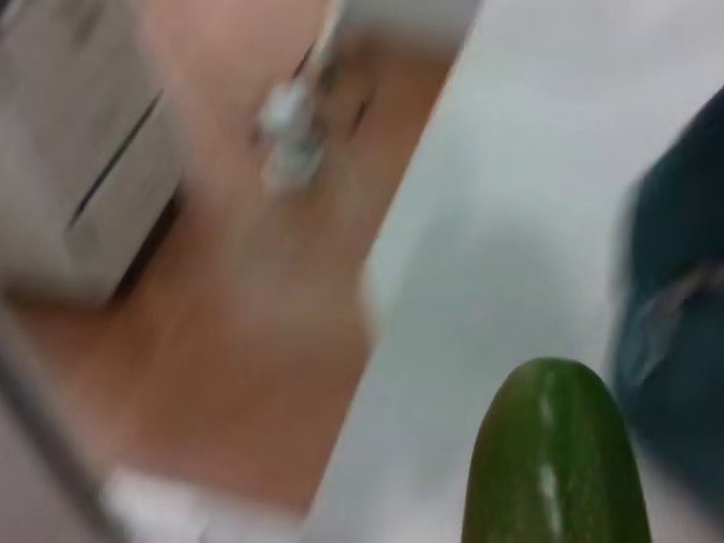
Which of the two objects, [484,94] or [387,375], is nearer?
[387,375]

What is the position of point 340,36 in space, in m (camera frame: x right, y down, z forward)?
(-0.064, -0.706, 2.298)

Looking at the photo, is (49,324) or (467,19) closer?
(49,324)

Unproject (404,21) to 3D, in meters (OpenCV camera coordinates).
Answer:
(0.121, -0.709, 2.170)

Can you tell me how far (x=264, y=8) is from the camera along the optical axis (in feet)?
7.903

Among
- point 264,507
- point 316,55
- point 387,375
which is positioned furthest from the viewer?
point 316,55

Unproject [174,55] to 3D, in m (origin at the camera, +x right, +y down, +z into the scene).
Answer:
(-0.553, -0.636, 2.265)

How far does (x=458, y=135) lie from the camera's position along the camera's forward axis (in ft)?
1.799

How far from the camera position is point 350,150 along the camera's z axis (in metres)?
1.964

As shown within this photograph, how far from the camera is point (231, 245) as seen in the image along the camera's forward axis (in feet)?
5.759

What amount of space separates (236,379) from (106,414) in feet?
0.829

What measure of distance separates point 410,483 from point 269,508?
3.356 ft

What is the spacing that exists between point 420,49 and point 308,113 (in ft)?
1.597

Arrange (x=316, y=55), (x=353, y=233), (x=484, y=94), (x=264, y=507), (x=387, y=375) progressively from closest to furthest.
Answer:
(x=387, y=375)
(x=484, y=94)
(x=264, y=507)
(x=353, y=233)
(x=316, y=55)

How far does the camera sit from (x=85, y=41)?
142.2 cm

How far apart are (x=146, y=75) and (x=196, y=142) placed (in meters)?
0.391

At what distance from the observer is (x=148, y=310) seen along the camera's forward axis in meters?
1.641

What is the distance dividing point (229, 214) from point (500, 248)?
1415 millimetres

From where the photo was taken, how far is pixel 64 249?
150.8 centimetres

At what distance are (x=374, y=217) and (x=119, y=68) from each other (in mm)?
643

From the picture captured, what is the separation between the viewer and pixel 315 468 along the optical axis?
1.382 meters

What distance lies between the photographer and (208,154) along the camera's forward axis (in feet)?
6.478

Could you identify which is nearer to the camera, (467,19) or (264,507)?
(264,507)
